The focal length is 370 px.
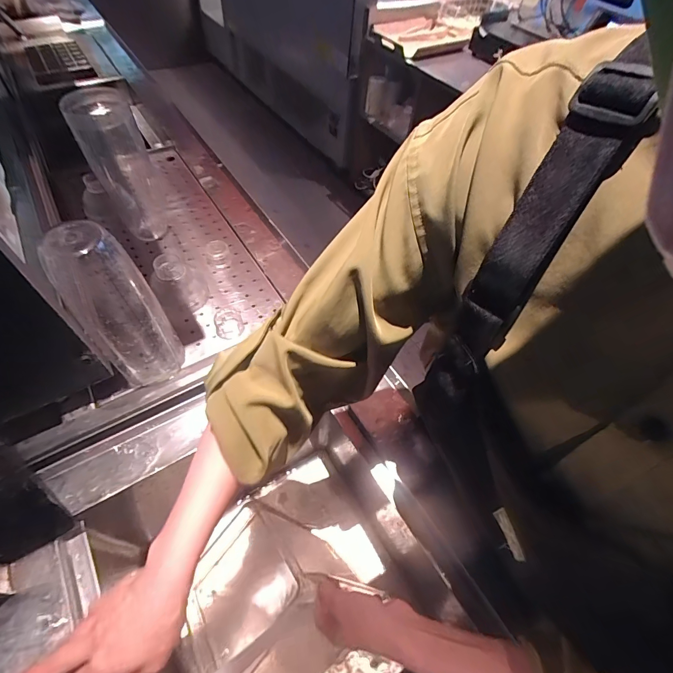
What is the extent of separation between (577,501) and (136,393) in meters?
0.51

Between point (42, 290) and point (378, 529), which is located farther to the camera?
point (378, 529)

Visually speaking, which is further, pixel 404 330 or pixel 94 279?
pixel 94 279

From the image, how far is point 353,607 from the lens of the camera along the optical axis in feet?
1.17

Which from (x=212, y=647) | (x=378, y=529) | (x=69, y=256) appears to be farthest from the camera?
(x=378, y=529)

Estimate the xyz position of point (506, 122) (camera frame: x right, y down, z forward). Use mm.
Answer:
(88, -110, 191)

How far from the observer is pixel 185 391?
1.686ft

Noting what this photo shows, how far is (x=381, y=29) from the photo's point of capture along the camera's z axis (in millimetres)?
1552

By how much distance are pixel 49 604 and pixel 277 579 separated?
0.28 metres

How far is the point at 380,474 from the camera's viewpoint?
19.54 inches

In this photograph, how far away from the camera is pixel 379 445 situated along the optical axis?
1.666 feet

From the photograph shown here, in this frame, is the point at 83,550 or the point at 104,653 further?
the point at 83,550

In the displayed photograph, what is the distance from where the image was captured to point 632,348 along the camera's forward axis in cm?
17.4

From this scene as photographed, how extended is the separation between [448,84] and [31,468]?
1.90 meters

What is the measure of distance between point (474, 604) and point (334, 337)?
35.2 cm

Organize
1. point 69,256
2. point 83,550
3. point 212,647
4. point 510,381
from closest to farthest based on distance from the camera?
point 510,381
point 69,256
point 83,550
point 212,647

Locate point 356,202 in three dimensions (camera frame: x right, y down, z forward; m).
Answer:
(0.113, -0.757, 2.100)

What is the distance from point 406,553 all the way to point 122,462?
0.50m

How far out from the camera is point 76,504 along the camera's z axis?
1.416 feet

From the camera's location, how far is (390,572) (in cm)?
64.8

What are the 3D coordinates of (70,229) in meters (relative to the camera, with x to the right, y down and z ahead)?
(-0.269, -0.108, 0.374)

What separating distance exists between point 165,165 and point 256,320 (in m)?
0.50

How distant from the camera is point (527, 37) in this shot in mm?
1534
